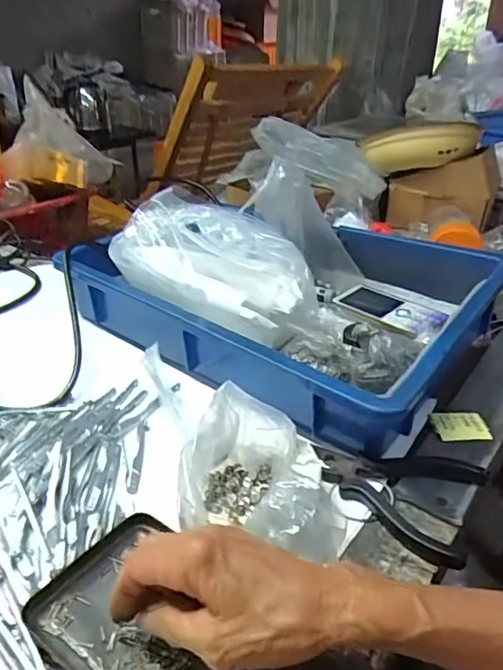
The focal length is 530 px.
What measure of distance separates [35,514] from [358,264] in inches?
18.10

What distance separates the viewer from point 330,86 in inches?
69.20

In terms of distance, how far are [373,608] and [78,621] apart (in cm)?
17.0

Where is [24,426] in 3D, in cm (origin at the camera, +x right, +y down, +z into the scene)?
(-20.0, 8.1, 47.2)

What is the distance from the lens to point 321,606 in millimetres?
246

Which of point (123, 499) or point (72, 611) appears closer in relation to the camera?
point (72, 611)

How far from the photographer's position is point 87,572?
0.331 meters

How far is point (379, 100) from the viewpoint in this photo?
188.0 centimetres

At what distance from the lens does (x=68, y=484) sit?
0.395 m

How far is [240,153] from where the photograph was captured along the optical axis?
1691 millimetres

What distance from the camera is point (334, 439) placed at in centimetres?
45.2

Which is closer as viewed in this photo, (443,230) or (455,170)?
(443,230)

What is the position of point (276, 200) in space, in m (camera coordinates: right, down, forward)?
(0.029, -0.157, 0.623)

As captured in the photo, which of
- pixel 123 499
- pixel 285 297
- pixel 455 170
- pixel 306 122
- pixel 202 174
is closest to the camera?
pixel 123 499

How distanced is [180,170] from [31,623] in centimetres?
159.9

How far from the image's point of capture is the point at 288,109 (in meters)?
2.006

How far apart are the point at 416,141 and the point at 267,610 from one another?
793 mm

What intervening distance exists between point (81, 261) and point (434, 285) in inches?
15.90

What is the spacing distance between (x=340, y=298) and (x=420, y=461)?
0.268 meters

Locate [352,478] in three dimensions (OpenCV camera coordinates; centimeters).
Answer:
(7.6, 10.8, 40.2)

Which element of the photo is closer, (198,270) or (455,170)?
(198,270)

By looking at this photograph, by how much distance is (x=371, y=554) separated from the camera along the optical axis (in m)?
0.360

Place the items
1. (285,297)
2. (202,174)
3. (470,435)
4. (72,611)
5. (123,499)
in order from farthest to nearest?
1. (202,174)
2. (285,297)
3. (470,435)
4. (123,499)
5. (72,611)
